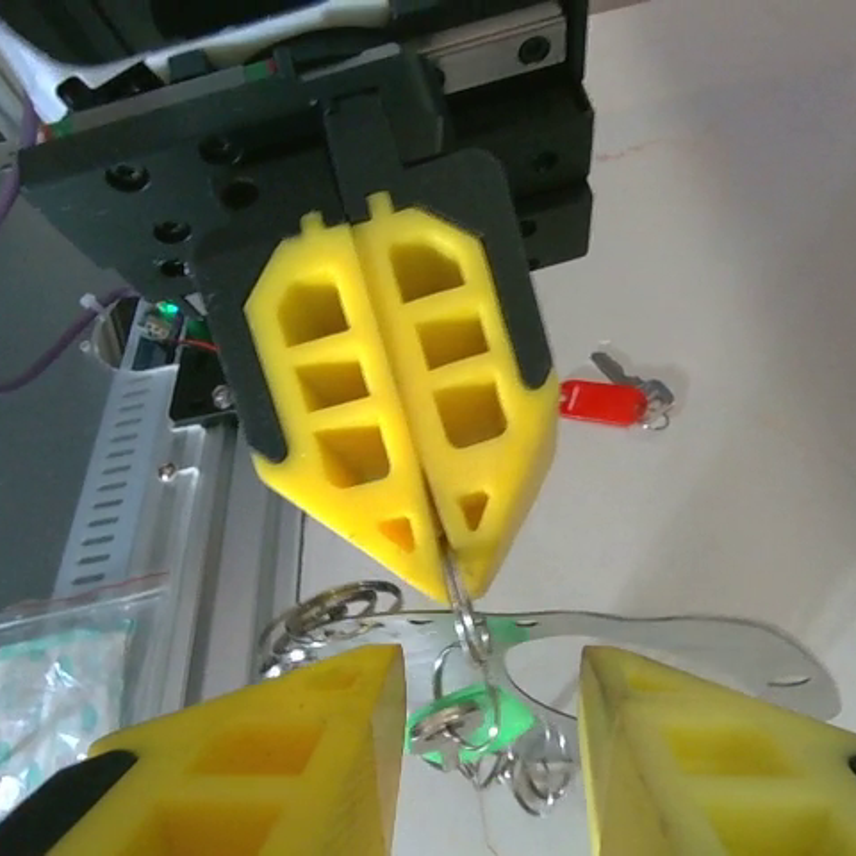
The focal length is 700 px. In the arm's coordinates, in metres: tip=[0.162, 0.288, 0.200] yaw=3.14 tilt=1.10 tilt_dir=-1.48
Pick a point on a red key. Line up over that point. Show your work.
Red key: at (584, 400)
Spot straight below the gripper: (581, 834)
Offset right in the image ≈ 0.015 m
Offset up in the image ≈ 0.188 m
Image right, in the arm's axes = (cos(yaw), sin(yaw)) = (cos(3.14), sin(3.14)) = (-1.000, 0.002)
Image up, in the arm's axes = (-sin(yaw), cos(yaw)) = (-0.002, -1.000)
Move = offset right * image right + offset up * image up = 0.015 * (-1.000, 0.002) + 0.188 * (-0.002, -1.000) = (-0.015, -0.188) m
New position = tip + move = (0.162, 0.288) + (-0.015, -0.188) = (0.147, 0.100) m
Length of the move = sqrt((-0.015)^2 + (-0.188)^2) = 0.189 m
Lined up already (within 0.02 m)? 0.189 >= 0.02, so no
